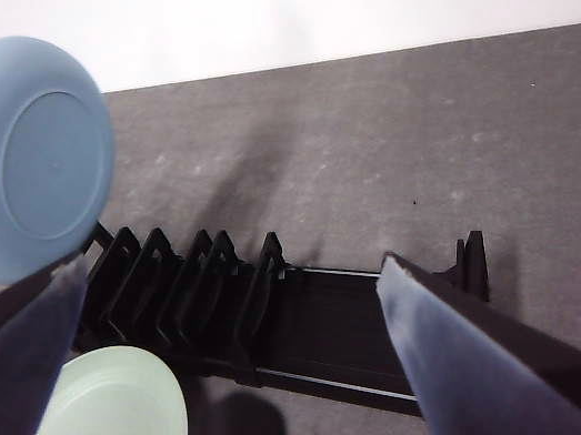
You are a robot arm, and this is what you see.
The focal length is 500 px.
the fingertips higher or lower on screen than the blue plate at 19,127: lower
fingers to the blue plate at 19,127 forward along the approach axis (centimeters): 22.5
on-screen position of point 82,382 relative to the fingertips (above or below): below
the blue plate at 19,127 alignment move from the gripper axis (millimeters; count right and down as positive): (-150, 29)
